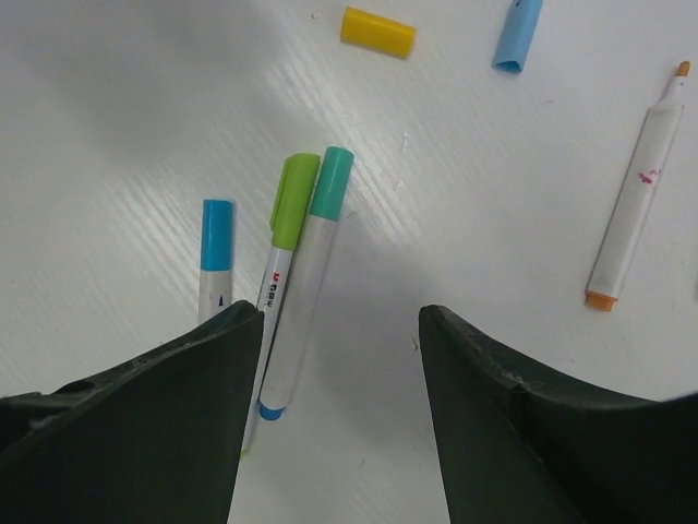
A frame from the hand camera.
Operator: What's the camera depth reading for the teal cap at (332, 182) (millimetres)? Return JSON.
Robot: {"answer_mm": 182}
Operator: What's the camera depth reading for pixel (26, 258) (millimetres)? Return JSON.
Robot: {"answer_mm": 189}
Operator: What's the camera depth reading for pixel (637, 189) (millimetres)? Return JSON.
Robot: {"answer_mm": 184}
